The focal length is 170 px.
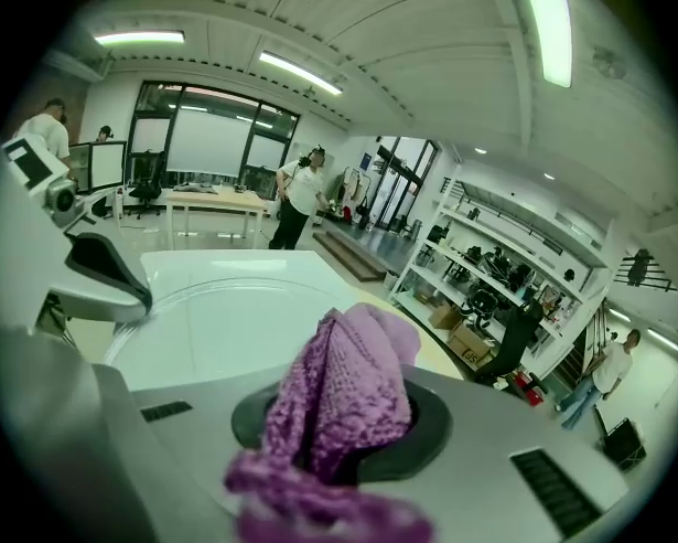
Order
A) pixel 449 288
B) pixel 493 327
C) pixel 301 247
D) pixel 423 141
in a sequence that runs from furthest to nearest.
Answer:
pixel 423 141
pixel 301 247
pixel 449 288
pixel 493 327

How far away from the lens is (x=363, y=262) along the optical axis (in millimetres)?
2939

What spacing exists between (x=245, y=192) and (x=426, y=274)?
8.334 feet

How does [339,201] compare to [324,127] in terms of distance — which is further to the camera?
[339,201]

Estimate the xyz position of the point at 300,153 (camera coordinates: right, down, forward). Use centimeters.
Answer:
(-80.0, -239.8, 296.6)

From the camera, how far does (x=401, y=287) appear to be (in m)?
2.253

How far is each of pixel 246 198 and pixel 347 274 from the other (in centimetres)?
178.2

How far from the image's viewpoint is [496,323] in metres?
1.392

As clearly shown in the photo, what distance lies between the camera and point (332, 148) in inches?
140.85

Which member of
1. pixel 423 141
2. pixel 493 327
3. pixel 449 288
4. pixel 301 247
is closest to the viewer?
pixel 493 327

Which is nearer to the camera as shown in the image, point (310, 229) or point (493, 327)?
point (493, 327)

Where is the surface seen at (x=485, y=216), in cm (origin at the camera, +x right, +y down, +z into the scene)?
(571.2, -218.7, 503.3)

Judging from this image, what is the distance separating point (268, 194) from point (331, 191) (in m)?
1.642

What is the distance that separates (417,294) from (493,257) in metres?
1.090

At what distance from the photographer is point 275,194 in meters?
3.887

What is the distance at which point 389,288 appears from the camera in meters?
2.675

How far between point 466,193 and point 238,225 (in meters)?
3.799

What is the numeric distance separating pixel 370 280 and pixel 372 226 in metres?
3.250

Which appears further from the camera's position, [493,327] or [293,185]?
[293,185]

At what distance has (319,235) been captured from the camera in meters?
3.605

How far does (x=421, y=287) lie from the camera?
7.573 feet

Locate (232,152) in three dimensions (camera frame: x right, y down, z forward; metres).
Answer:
(-2.294, -2.534, 2.789)

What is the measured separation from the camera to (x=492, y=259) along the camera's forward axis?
56.62 inches
